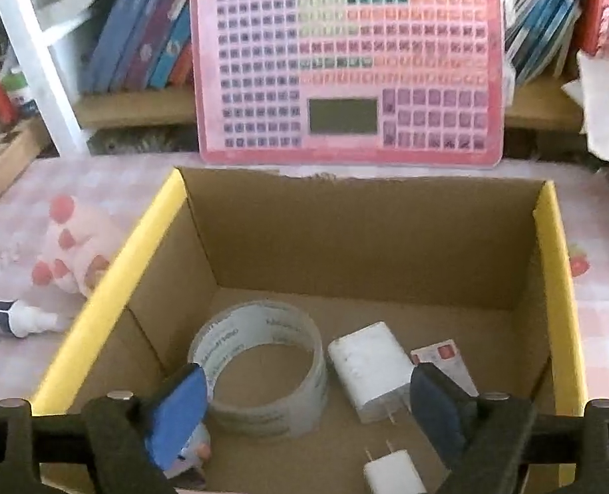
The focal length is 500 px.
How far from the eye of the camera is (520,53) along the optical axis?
0.48 metres

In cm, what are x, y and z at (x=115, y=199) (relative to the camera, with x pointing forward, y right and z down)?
(51.4, -20.6, -5.3)

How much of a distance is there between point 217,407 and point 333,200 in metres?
0.14

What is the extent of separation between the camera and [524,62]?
483mm

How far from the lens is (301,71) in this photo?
0.47 meters

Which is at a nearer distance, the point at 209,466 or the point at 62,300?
the point at 209,466

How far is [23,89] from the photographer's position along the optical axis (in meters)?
0.62

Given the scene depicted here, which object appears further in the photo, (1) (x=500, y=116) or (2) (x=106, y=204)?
(2) (x=106, y=204)

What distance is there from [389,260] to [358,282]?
3.3cm

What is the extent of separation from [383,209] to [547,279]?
10.9 centimetres

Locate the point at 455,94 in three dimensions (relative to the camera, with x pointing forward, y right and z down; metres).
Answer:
(0.446, 0.144, -0.147)

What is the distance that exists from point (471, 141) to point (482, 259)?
0.632 ft

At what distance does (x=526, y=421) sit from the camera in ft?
0.27

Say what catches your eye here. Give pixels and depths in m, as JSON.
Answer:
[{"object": "cardboard box", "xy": [562, 278], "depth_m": 0.210}, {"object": "tape roll", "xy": [266, 368], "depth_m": 0.331}]

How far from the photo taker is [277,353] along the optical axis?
33.7cm

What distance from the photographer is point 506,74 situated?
0.44 metres

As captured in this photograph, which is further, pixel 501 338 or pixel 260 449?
pixel 501 338

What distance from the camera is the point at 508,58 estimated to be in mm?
484
